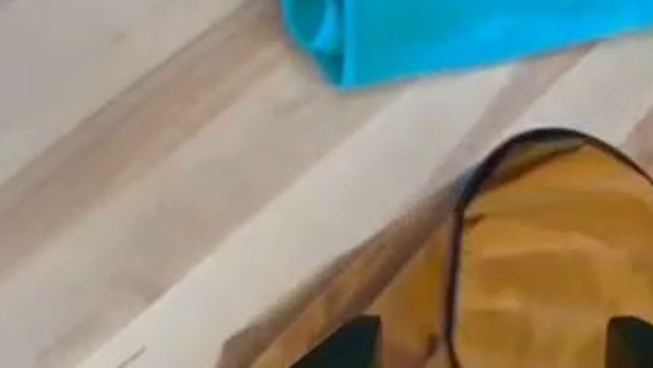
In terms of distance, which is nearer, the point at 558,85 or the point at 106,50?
the point at 106,50

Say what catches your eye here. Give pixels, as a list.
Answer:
- cup [574, 338]

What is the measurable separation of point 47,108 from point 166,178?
0.055 meters

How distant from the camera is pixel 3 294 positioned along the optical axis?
31.3 centimetres

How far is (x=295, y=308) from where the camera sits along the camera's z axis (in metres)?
0.330

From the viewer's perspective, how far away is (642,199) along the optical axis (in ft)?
0.542

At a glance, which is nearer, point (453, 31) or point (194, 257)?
point (194, 257)

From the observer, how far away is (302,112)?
35.5 cm

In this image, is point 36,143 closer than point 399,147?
Yes

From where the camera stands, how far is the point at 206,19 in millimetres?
358

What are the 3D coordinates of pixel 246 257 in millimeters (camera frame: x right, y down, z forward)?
(-33, 32, 332)

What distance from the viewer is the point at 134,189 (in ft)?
1.091

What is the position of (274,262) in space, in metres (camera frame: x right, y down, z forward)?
(-0.021, 0.034, 0.334)

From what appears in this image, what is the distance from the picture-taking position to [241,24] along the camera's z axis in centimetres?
36.1

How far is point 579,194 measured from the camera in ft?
0.542

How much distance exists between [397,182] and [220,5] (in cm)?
11.4

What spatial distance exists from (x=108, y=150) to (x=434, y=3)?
16.2cm

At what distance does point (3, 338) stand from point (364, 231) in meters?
0.150
